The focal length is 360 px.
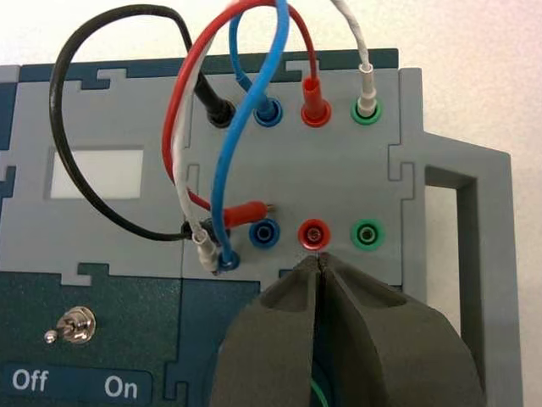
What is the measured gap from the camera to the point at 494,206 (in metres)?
0.147

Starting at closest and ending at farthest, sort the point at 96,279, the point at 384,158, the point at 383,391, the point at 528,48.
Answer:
1. the point at 383,391
2. the point at 384,158
3. the point at 96,279
4. the point at 528,48

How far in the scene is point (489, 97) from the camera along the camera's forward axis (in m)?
0.236

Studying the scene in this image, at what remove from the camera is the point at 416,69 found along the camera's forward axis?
0.161 m

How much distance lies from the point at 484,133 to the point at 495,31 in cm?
7.5

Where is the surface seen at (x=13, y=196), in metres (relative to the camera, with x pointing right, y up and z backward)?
(-0.132, 0.004, -0.195)

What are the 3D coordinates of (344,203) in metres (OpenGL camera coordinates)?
(0.033, 0.000, -0.160)

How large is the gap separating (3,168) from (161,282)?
10.7cm

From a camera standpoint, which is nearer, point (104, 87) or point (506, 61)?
point (104, 87)

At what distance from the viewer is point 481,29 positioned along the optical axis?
0.794 ft

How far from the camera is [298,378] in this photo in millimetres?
69

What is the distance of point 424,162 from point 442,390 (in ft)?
0.359

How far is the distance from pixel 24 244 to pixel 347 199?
0.162 metres

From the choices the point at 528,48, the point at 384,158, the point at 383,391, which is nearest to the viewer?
the point at 383,391

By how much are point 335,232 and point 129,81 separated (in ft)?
0.426

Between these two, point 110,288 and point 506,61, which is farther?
point 506,61

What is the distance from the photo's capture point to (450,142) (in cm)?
15.4

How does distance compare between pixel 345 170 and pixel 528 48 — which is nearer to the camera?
pixel 345 170

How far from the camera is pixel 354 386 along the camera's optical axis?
0.326ft

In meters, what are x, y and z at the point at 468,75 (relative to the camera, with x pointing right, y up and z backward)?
(0.138, 0.089, -0.240)

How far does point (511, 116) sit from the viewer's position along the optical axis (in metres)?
0.231

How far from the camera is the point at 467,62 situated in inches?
9.50

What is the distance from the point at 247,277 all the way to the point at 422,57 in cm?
20.0
